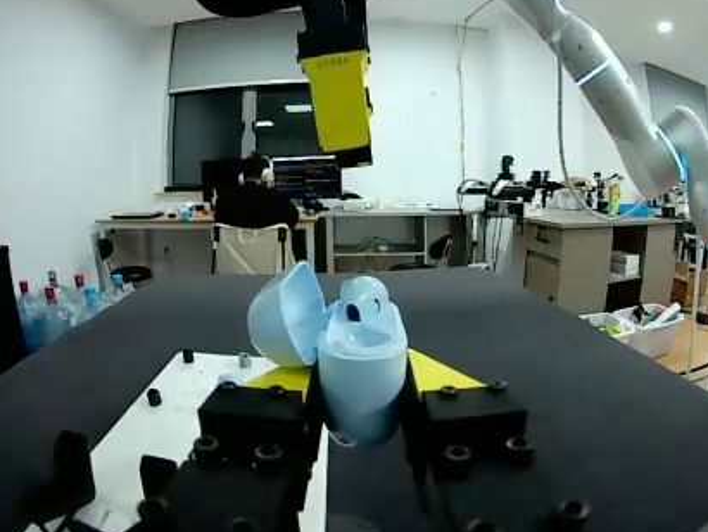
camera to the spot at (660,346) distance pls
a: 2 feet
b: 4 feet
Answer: b
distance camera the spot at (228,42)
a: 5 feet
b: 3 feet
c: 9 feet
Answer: c
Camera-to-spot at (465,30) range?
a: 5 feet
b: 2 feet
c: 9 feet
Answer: c
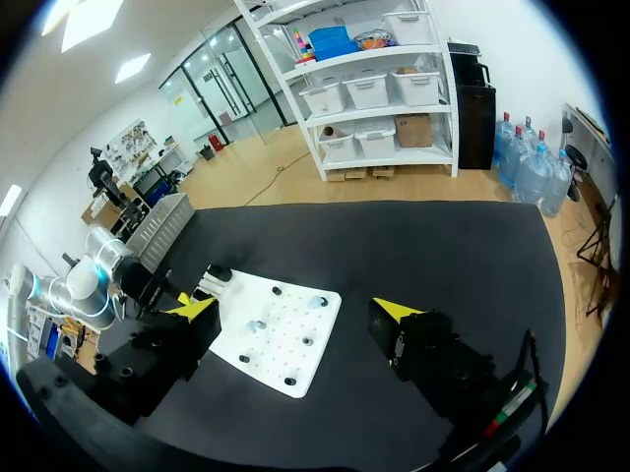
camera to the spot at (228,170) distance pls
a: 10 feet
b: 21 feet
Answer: a
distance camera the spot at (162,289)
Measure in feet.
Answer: 1 foot
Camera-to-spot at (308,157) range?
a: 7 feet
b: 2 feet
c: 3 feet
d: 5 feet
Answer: a
